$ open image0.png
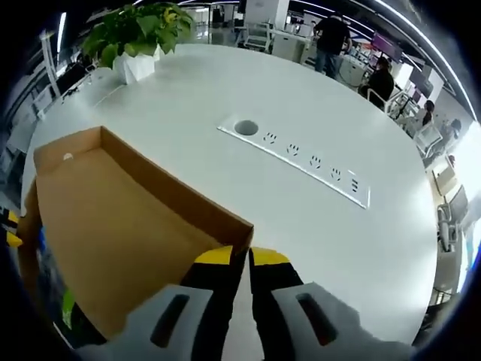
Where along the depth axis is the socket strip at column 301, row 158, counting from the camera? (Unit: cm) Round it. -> 24
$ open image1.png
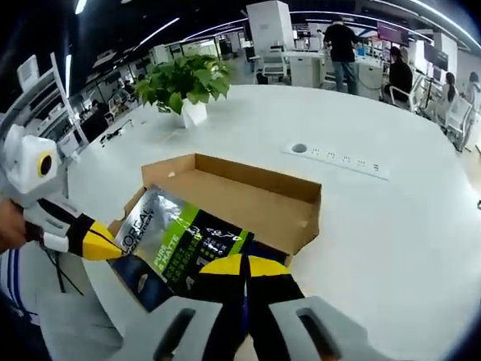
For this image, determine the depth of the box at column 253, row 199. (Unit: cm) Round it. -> 30
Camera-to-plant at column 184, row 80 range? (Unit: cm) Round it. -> 50
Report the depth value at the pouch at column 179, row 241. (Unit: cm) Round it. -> 14
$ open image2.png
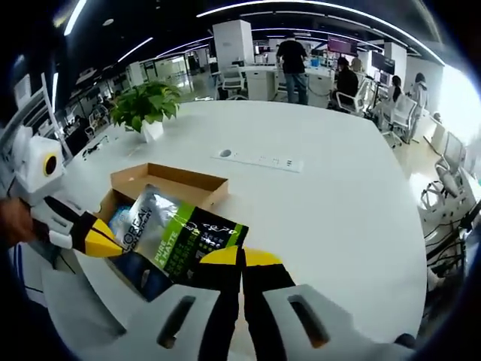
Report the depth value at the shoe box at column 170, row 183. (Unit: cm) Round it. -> 43
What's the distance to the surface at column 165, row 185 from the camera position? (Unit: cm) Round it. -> 41
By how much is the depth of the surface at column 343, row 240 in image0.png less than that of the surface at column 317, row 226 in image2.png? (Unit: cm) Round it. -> 14
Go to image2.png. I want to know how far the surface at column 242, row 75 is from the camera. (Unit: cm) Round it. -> 268
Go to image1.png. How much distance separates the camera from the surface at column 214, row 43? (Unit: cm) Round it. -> 473
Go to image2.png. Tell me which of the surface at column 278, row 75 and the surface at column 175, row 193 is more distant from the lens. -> surface at column 278, row 75
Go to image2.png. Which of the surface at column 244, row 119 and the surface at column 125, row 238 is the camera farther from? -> surface at column 244, row 119
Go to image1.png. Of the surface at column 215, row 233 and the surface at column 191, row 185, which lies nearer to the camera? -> surface at column 215, row 233
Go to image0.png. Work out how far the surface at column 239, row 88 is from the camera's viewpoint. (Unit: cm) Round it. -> 34
